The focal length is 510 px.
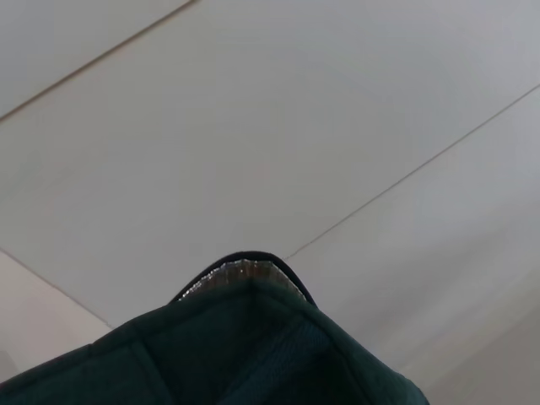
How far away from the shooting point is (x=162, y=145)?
1.474ft

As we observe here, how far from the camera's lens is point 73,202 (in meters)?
0.445

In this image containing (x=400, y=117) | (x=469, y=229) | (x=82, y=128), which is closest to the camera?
(x=82, y=128)

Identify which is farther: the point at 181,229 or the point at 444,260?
the point at 444,260

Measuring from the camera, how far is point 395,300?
955mm

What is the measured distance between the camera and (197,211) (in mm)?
527

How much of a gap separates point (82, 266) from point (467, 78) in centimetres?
47.2

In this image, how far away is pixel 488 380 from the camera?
1.558 meters

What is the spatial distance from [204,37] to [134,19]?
57mm

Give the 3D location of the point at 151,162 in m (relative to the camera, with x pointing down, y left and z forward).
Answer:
(-0.038, 0.100, 0.456)

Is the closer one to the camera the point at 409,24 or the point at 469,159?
the point at 409,24

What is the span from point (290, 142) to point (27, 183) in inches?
9.74

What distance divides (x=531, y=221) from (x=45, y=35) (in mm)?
984

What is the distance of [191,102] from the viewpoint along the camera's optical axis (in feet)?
1.422

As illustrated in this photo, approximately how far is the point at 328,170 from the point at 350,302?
13.63 inches

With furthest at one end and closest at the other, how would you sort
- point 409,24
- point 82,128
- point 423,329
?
1. point 423,329
2. point 409,24
3. point 82,128

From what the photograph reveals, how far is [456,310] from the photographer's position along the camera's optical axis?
1186 mm

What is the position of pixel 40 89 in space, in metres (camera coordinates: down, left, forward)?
(-0.082, 0.157, 0.366)

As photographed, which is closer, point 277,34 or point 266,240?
point 277,34

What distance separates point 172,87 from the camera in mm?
415

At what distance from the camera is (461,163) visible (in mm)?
733

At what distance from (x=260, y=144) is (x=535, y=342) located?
4.638ft

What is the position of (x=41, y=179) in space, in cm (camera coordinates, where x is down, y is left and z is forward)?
(-2.0, 17.8, 41.4)
